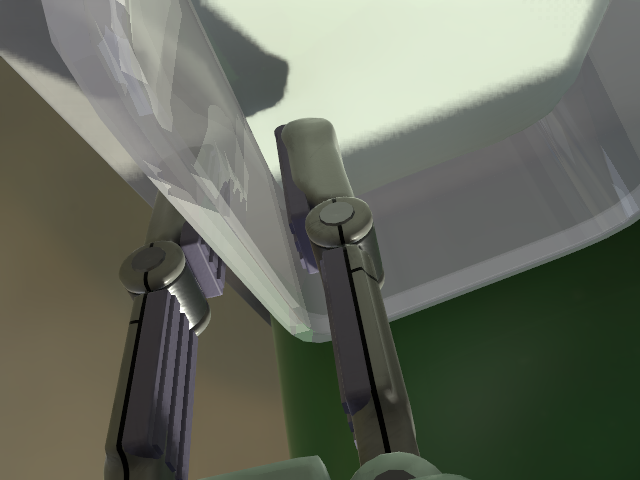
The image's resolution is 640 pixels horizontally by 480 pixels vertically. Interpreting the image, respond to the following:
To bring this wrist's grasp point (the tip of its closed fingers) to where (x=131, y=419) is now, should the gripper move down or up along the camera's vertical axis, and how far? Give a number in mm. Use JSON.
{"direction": "down", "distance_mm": 33}

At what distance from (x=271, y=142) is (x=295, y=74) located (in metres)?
0.03

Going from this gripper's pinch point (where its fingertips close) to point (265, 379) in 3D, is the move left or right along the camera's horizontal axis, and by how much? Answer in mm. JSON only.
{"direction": "left", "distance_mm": 44}

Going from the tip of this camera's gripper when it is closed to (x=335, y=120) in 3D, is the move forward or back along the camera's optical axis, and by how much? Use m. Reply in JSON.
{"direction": "forward", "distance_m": 0.031}

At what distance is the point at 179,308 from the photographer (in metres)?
0.10

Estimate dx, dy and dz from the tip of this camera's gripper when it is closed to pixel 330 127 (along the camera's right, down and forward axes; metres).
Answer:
(0.016, -0.016, 0.002)

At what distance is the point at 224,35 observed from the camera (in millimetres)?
119

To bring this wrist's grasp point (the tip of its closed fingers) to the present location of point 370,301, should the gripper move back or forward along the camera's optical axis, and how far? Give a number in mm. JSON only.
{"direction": "back", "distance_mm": 40}

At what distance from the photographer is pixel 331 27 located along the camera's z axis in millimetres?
127

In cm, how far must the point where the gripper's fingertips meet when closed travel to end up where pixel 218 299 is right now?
56.9

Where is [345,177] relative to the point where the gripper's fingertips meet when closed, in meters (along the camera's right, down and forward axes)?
(0.019, -0.004, -0.011)

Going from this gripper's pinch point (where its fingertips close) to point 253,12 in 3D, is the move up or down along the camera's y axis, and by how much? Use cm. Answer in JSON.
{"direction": "up", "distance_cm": 3.6}

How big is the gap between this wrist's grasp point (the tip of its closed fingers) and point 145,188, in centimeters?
7.0

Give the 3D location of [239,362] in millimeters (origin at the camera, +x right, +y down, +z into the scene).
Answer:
(-88, 134, 655)

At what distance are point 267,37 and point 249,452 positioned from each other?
56.6 centimetres

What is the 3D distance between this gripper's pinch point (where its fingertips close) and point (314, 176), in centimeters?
1.9

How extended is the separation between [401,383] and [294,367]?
198mm

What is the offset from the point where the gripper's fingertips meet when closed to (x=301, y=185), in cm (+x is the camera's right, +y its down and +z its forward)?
(1.1, -0.2, -1.4)

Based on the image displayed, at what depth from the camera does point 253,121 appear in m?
0.15

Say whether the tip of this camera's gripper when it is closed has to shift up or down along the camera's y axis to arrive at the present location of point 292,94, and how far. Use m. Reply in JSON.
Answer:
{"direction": "up", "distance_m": 0.026}
